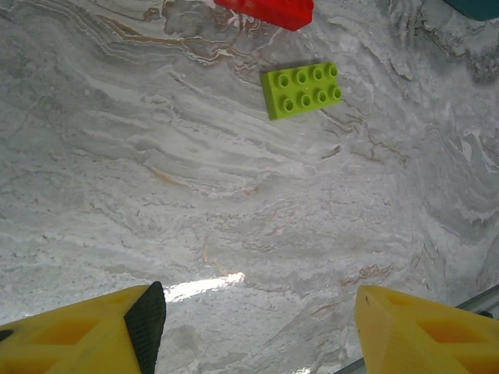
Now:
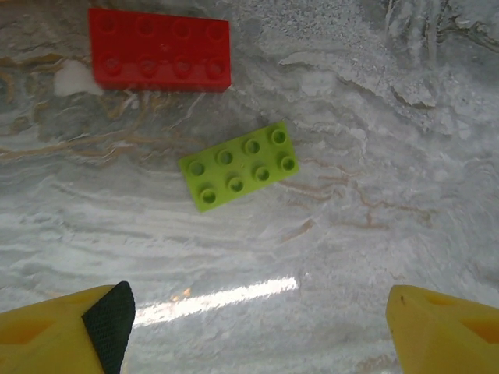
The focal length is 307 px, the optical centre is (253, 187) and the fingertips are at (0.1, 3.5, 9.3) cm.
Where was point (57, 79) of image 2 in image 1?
out of view
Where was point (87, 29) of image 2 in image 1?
out of view
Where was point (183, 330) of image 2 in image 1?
[251, 222]
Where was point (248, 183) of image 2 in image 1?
[313, 101]
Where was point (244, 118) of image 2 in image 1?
[304, 55]
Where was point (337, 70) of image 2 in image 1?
[360, 37]
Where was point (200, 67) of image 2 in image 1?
[295, 2]
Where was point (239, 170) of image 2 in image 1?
[307, 90]
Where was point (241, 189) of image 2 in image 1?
[308, 105]
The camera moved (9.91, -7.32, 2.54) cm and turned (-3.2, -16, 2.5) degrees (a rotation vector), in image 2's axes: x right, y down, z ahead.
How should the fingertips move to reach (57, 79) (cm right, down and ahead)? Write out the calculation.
Same point in image 1: out of view, so can't triangulate
Depth ≈ 14.8 cm
Right of the camera ≈ -9.6 cm
Down from the camera ≈ -5.3 cm
From the fingertips = (right, down, depth) - fingertips = (-9.6, -5.3, 14.8) - (0.1, 3.5, 9.3) = (-9.7, -8.8, 5.5) cm
Would the fingertips close on that exact spot? no
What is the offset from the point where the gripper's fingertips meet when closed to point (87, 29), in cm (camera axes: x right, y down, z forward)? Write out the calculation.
Same point in image 1: out of view, so can't triangulate
Depth ≈ 14.9 cm
Right of the camera ≈ -8.2 cm
Down from the camera ≈ -7.8 cm
From the fingertips = (right, down, depth) - fingertips = (-8.2, -7.8, 14.9) - (0.1, 3.5, 9.3) = (-8.3, -11.3, 5.6) cm
Would the fingertips close on that exact spot? no
